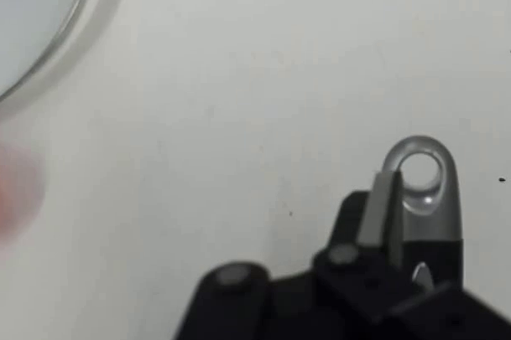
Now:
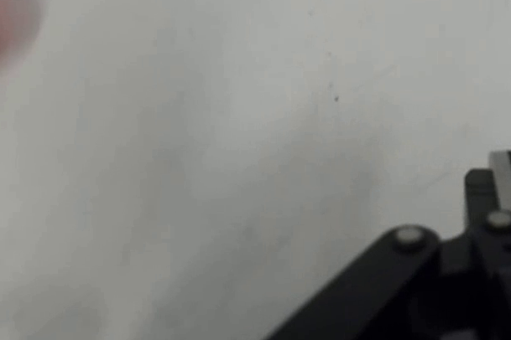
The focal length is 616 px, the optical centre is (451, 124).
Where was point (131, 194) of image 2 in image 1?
[122, 328]
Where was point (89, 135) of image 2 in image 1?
[85, 281]
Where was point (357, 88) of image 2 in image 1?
[307, 201]
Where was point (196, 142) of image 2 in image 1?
[176, 272]
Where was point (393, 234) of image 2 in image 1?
on the gripper
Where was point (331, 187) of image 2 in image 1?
hidden
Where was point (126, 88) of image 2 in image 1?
[115, 236]
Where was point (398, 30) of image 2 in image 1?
[336, 148]
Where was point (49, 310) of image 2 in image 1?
out of view
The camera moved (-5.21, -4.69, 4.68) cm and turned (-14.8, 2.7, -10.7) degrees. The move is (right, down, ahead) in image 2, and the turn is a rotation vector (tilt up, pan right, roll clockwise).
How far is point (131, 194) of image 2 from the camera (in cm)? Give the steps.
Match in image 1: (122, 328)
Lens distortion: small
Corrected for the turn = (122, 328) rotated by (14.8, -2.7, 10.7) degrees = (80, 101)
Parallax in y = 101 - 194 = -93 px
Pixels from centre = 101 - 124 = -23 px
Depth = (focal length * move down - pixels from centre * move ahead) / parallax = (616 * (-4.69) - (-23) * 4.68) / (-93) = (-2889.04 - (-107.64)) / (-93) = -2781.4 / (-93) = 29.9 cm
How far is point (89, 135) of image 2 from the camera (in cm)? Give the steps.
Match in image 1: (85, 281)
Lens distortion: small
Corrected for the turn = (85, 281) rotated by (14.8, -2.7, 10.7) degrees = (43, 48)
Parallax in y = 48 - 135 = -87 px
Pixels from centre = 48 - 124 = -76 px
Depth = (focal length * move down - pixels from centre * move ahead) / parallax = (616 * (-4.69) - (-76) * 4.68) / (-87) = (-2889.04 - (-355.68)) / (-87) = -2533.36 / (-87) = 29.1 cm
